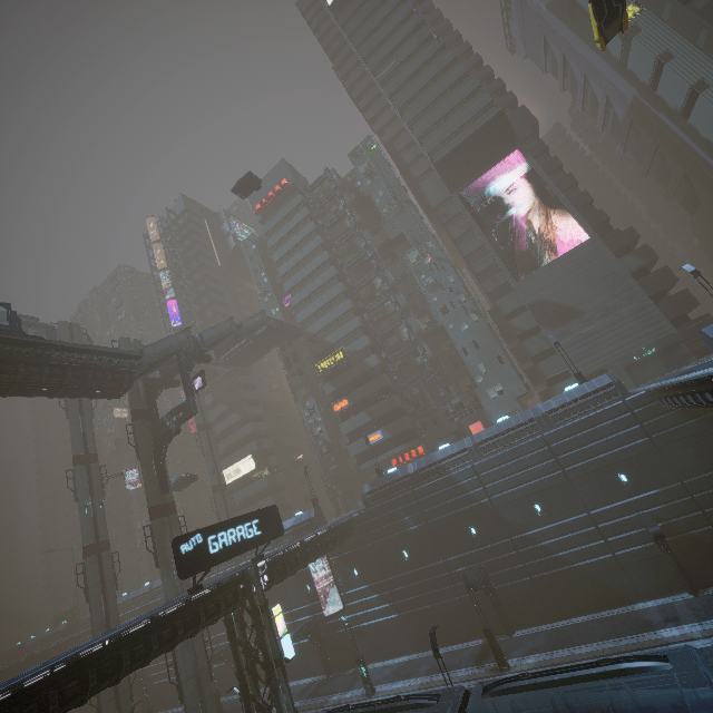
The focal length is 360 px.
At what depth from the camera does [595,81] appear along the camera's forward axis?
57844mm

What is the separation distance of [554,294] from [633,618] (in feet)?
93.7

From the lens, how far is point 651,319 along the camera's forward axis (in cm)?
3422

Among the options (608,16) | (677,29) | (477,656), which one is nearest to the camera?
(608,16)

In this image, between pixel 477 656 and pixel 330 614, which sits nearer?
pixel 477 656

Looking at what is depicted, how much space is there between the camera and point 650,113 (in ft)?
166

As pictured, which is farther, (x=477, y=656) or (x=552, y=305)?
(x=552, y=305)

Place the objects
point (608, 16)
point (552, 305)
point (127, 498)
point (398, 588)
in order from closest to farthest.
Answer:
point (608, 16) → point (398, 588) → point (552, 305) → point (127, 498)

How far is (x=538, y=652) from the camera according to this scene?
2333cm

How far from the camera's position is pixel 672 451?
24.0m

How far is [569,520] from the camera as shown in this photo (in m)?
26.1

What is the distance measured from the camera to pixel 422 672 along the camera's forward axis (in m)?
27.0

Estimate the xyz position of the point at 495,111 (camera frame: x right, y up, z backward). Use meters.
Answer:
(16.11, 28.40, -41.41)

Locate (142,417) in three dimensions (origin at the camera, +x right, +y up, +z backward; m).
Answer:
(-20.00, -5.66, -33.25)

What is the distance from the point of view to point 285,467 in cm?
6000

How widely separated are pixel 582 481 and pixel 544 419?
499 centimetres

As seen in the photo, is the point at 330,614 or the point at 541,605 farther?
the point at 330,614

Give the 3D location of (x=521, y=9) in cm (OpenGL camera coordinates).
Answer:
(3022, 6340, -6512)

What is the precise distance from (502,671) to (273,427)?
154ft

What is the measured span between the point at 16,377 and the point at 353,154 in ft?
171

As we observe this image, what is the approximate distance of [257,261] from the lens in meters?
61.8

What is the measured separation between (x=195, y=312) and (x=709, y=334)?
2676 inches

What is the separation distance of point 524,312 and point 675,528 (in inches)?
1002
